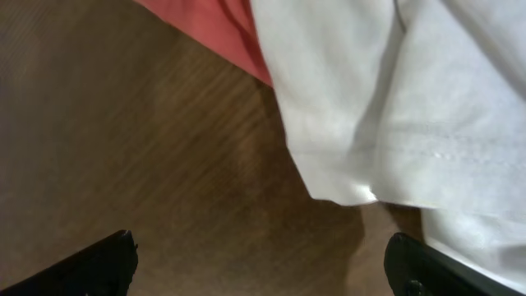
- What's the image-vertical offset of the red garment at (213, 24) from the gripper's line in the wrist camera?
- Up by 72 mm.
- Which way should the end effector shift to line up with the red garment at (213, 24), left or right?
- Left.
